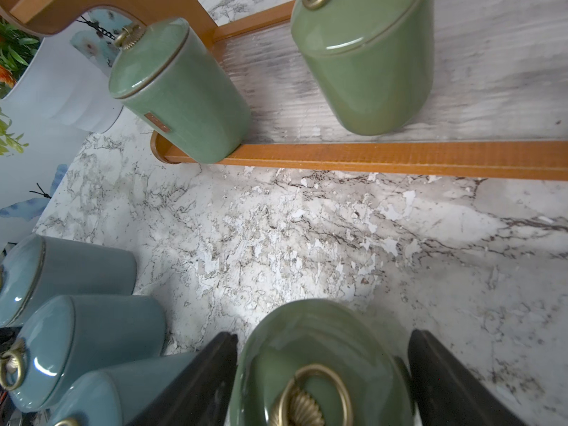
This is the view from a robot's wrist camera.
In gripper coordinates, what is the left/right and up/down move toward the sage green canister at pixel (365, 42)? right: 2.2 cm and up: 10.4 cm
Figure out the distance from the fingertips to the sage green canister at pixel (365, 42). 12.7 cm
